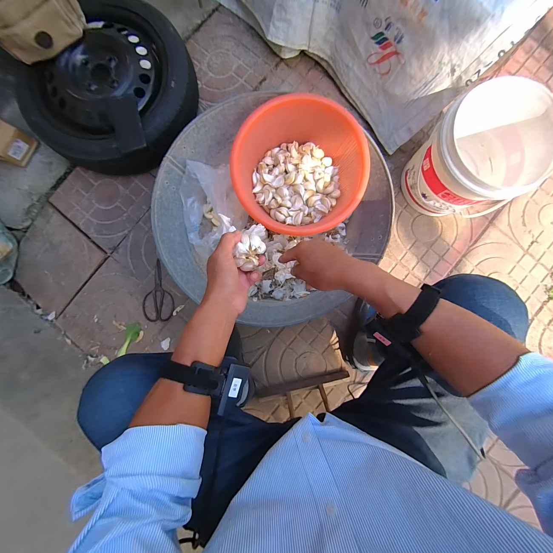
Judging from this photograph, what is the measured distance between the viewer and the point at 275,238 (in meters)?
0.73

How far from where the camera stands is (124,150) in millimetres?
681

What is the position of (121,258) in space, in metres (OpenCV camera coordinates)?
(-0.517, -0.060, 0.801)

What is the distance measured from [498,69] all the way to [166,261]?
1232 millimetres

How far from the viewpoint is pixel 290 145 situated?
69.2cm

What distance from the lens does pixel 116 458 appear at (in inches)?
9.98

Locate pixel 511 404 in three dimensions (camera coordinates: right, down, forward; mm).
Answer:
(230, 125, 235)

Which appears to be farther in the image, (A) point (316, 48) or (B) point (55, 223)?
(B) point (55, 223)

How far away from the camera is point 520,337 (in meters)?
0.30

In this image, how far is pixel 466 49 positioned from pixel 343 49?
0.33 meters

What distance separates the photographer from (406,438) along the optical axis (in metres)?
0.36

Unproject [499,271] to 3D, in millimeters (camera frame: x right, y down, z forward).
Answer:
(722, -17, 779)

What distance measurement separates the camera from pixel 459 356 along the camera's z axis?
0.858 ft

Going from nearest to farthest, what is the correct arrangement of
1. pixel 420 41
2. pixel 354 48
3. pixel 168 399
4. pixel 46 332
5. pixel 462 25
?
pixel 168 399 → pixel 462 25 → pixel 420 41 → pixel 354 48 → pixel 46 332

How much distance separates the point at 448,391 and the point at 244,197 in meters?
0.55

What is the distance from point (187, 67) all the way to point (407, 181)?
74.2cm

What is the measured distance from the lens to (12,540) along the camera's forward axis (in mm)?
762

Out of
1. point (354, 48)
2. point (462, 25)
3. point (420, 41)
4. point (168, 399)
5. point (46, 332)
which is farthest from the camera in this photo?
point (46, 332)

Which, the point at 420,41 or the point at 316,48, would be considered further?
the point at 316,48

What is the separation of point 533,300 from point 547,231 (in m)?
0.23

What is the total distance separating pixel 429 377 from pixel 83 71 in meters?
1.13

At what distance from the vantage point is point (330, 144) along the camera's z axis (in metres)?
0.68

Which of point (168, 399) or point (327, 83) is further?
point (327, 83)
